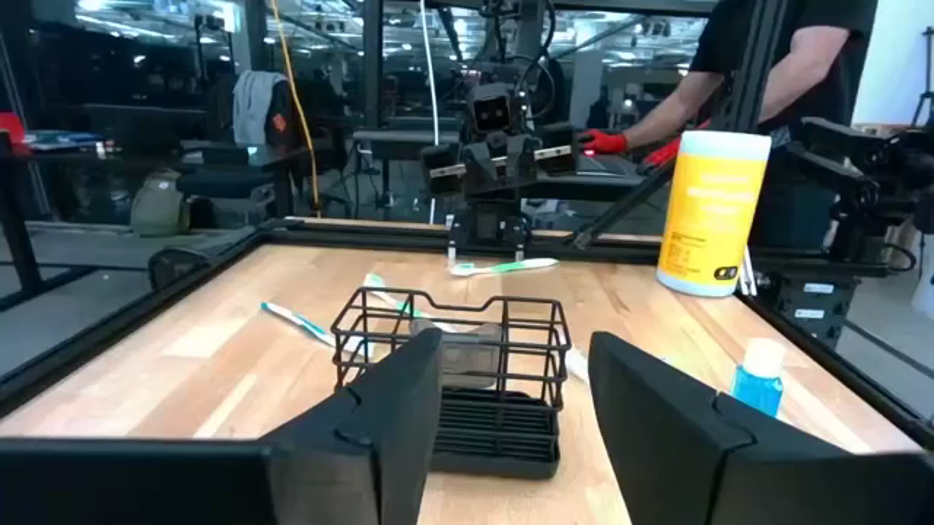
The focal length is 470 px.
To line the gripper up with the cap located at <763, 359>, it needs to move 19.4 centimeters right.
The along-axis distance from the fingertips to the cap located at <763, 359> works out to 19.1 centimeters.
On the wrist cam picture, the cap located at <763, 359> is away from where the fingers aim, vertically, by 11.8 centimeters down.
